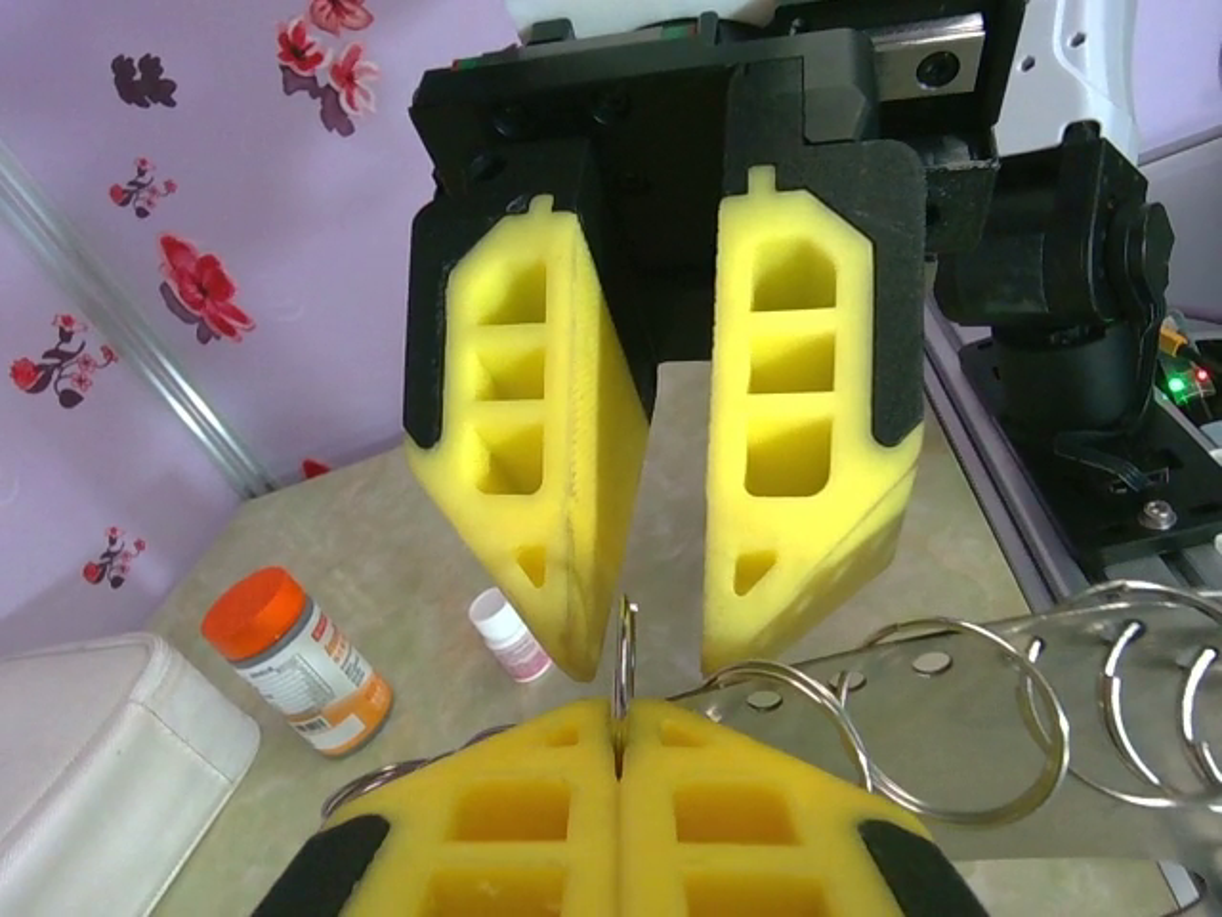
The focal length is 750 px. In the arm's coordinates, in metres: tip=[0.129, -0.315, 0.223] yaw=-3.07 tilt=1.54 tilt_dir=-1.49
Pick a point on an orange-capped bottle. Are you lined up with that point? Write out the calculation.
Orange-capped bottle: pixel (264, 625)
Where the gripper would land if lowered straight down: below the picture
Offset right in the picture ~ -0.252 m
Offset up in the picture ~ 0.217 m
Picture right, in the arm's axes = (cos(yaw), sin(yaw)) = (cos(-3.07), sin(-3.07)) = (-0.997, -0.072)
Picture up, in the arm's axes = (-sin(yaw), cos(yaw)) = (0.072, -0.997)
Move = offset right * picture right + offset up * picture up = -0.252 * (-0.997, -0.072) + 0.217 * (0.072, -0.997) = (0.267, -0.198) m
Target = tip + move = (0.129, -0.315) + (0.267, -0.198) = (0.396, -0.513) m
Distance to move = sqrt(0.267**2 + (-0.198)**2) = 0.332 m
Lined up (within 0.02 m)? 0.332 >= 0.02, so no
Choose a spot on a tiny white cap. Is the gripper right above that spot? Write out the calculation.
Tiny white cap: pixel (489, 612)
Where the gripper would land if lowered straight down: below the picture
Offset right in the picture ~ -0.150 m
Offset up in the picture ~ 0.233 m
Picture right, in the arm's axes = (cos(yaw), sin(yaw)) = (cos(-3.07), sin(-3.07)) = (-0.997, -0.072)
Picture up, in the arm's axes = (-sin(yaw), cos(yaw)) = (0.072, -0.997)
Move = offset right * picture right + offset up * picture up = -0.150 * (-0.997, -0.072) + 0.233 * (0.072, -0.997) = (0.166, -0.222) m
Target = tip + move = (0.129, -0.315) + (0.166, -0.222) = (0.295, -0.537) m
Distance to move = sqrt(0.166**2 + (-0.222)**2) = 0.277 m
Lined up (within 0.02 m)? 0.277 >= 0.02, so no
